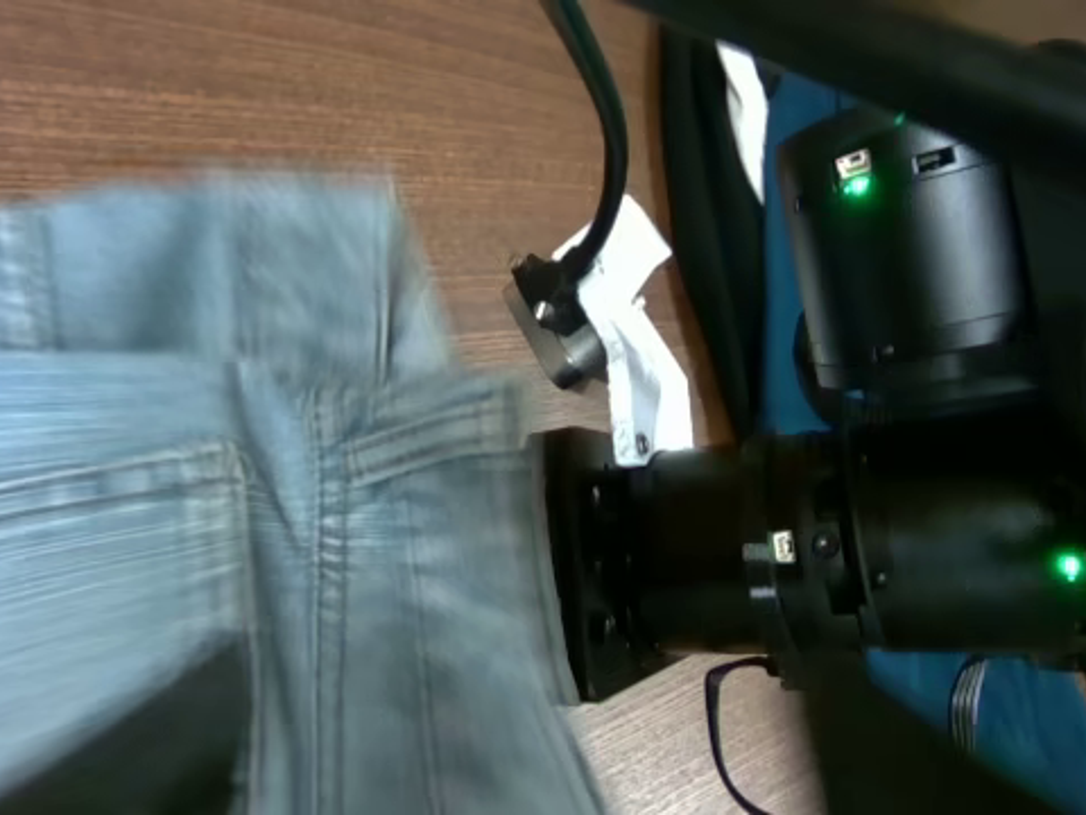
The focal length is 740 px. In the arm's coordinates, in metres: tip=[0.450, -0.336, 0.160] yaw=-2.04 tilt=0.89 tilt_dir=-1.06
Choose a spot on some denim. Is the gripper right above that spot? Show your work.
Denim: at (166, 451)
Spot straight below the gripper: (224, 622)
Error right in the picture ≈ -0.024 m
Error up in the picture ≈ 0.052 m
Picture right, in the arm's axes = (cos(yaw), sin(yaw)) = (cos(-2.04), sin(-2.04)) = (-0.452, -0.892)
Picture up, in the arm's axes = (-sin(yaw), cos(yaw)) = (0.892, -0.452)
Move = error right * picture right + error up * picture up = -0.024 * (-0.452, -0.892) + 0.052 * (0.892, -0.452) = (0.057, -0.002) m
Goal = tip + move = (0.450, -0.336) + (0.057, -0.002) = (0.507, -0.338) m
Distance to move = sqrt(0.057^2 + (-0.002)^2) = 0.057 m
Lined up (within 0.02 m)? 0.057 >= 0.02, so no
